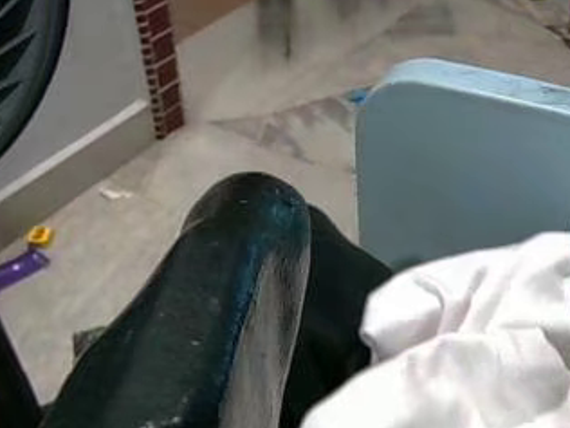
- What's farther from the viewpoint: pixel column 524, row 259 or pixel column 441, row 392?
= pixel column 524, row 259
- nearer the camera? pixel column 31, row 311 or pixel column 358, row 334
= pixel column 358, row 334
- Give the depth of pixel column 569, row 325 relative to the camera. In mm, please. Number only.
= 266
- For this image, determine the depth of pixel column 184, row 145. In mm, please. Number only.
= 1392
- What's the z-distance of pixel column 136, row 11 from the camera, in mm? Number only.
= 1233
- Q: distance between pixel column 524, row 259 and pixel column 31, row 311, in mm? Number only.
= 956
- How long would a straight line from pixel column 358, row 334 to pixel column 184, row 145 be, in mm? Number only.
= 1131
